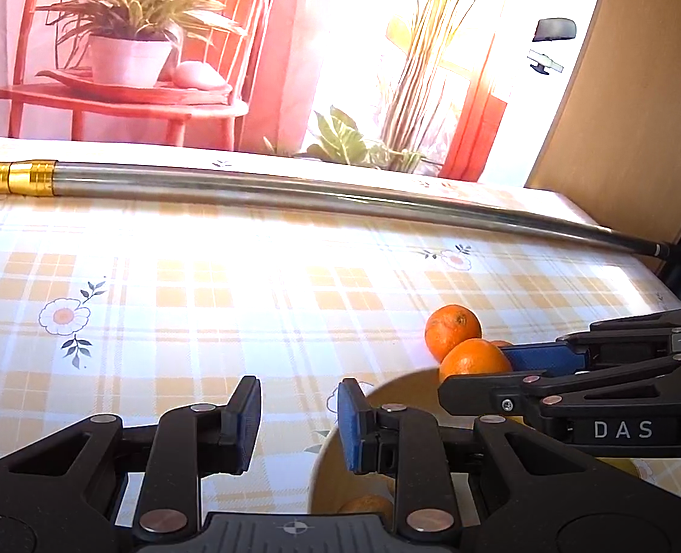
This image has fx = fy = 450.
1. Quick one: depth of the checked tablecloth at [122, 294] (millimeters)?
256 mm
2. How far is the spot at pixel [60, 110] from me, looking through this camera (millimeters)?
638 mm
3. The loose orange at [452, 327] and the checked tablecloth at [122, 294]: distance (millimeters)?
206 mm
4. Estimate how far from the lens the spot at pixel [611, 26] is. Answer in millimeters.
585 mm
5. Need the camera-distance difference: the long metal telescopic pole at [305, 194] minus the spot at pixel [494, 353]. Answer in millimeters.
176 mm
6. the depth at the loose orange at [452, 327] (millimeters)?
278 mm
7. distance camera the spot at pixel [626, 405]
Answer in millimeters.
117 mm
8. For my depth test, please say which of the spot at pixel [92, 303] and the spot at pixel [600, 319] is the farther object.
the spot at pixel [600, 319]
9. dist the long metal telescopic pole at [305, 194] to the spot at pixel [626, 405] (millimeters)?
315 mm
